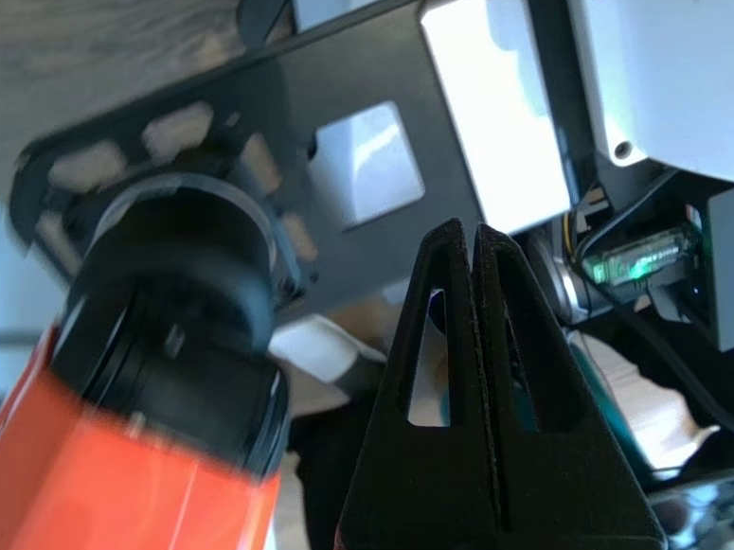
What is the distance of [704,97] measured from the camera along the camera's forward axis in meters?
0.268

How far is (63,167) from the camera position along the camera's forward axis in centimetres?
31.8

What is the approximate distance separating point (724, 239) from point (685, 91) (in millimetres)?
119

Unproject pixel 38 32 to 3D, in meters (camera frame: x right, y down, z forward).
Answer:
(-0.394, -0.293, 0.766)

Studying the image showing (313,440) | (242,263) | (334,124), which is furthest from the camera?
(313,440)

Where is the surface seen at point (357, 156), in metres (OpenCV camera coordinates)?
(-0.005, -0.064, 0.335)

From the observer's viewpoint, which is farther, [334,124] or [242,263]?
[334,124]

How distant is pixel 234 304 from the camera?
259mm

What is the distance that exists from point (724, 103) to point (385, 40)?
0.160 meters

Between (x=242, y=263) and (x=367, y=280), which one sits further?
(x=367, y=280)

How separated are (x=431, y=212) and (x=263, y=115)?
0.350 ft

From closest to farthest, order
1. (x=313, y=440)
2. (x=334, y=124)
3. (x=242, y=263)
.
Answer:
(x=242, y=263) → (x=334, y=124) → (x=313, y=440)

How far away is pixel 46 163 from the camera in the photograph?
0.316 m

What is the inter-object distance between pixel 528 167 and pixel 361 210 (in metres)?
0.097

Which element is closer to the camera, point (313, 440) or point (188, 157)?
point (188, 157)

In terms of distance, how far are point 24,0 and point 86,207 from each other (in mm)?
572

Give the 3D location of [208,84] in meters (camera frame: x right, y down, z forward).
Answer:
(-0.077, -0.094, 0.308)

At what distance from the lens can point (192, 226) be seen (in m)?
0.272

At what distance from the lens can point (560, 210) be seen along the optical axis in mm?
357

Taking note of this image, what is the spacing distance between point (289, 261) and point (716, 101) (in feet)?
0.737

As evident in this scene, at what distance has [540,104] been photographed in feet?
1.060

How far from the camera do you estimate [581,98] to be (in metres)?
0.338

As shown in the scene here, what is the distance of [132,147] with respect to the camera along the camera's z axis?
0.318m
